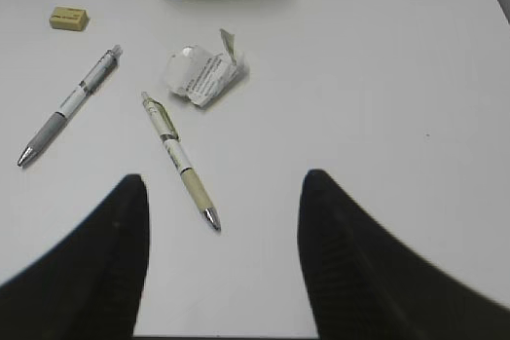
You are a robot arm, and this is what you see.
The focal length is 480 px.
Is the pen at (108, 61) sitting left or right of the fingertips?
left
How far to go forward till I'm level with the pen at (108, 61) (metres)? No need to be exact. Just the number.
0.33
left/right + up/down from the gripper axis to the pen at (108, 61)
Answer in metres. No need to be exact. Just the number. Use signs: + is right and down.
[-0.10, 0.07]
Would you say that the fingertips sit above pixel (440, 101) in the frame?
no
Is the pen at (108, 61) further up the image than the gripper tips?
yes
